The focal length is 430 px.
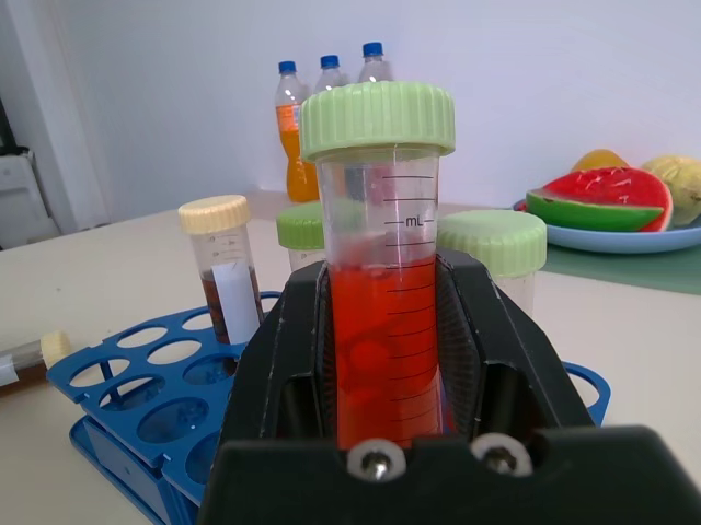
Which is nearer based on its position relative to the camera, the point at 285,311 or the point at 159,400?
the point at 285,311

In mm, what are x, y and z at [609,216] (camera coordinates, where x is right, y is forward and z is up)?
(230, 379, 41)

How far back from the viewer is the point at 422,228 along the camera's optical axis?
0.089 meters

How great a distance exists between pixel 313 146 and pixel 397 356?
4.7 centimetres

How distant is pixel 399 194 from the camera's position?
0.276 feet

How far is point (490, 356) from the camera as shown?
0.066m

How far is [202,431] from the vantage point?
159 mm

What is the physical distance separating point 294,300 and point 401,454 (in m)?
0.037

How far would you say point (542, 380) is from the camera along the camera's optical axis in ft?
0.208

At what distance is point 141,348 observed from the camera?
23.1 centimetres

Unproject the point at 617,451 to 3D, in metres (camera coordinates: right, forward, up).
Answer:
(0.034, 0.054, -0.024)

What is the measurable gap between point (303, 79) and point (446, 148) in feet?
2.451

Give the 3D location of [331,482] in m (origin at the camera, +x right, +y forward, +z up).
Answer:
(-0.002, 0.054, -0.027)

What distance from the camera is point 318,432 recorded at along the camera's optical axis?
68mm

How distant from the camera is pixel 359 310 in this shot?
0.299 feet

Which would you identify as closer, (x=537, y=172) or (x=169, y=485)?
(x=169, y=485)

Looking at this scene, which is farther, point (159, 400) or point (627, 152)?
point (627, 152)

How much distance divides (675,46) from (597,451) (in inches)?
21.71

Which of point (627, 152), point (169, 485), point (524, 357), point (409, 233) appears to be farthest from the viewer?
point (627, 152)

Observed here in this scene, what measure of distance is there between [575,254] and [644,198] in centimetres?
7.7

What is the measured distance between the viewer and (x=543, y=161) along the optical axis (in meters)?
0.560

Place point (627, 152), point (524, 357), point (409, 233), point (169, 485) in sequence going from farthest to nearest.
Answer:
point (627, 152), point (169, 485), point (409, 233), point (524, 357)

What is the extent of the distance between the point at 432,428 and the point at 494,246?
1.88 inches
